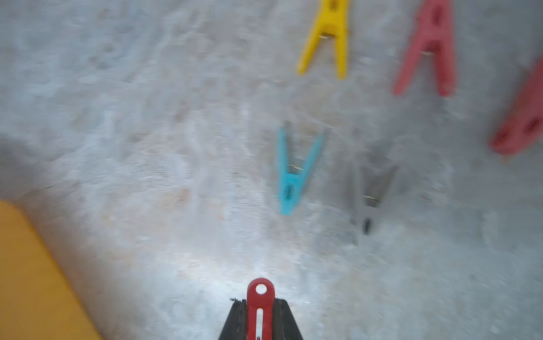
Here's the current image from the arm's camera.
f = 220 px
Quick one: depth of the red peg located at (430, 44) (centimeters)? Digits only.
14
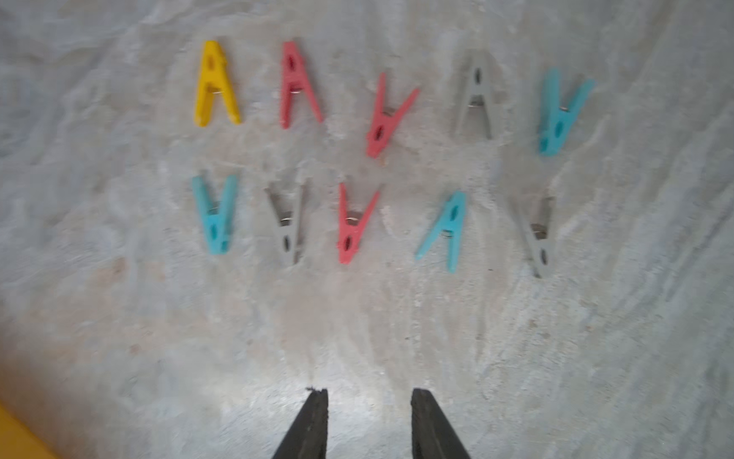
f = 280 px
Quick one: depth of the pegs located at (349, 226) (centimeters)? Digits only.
21
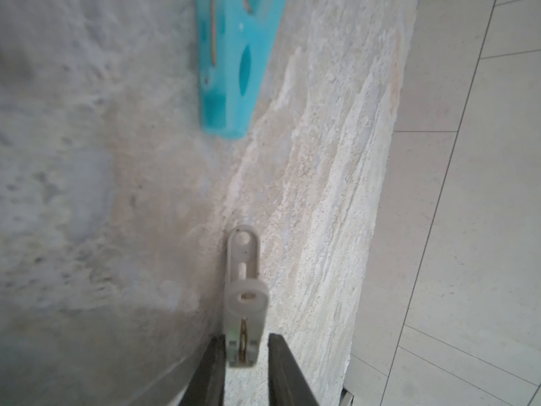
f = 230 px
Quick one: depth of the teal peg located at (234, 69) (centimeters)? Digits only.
6
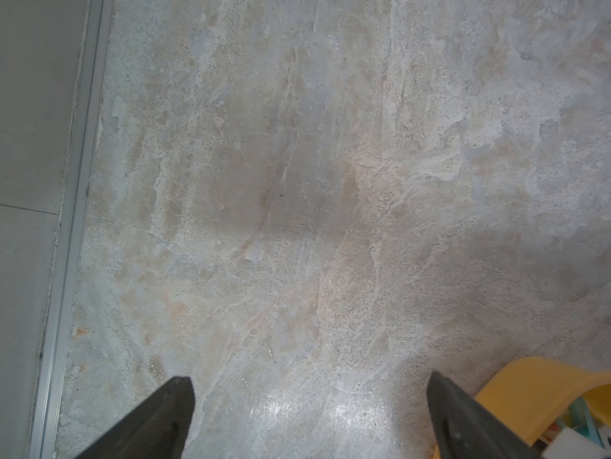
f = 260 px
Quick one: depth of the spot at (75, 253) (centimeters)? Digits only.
22
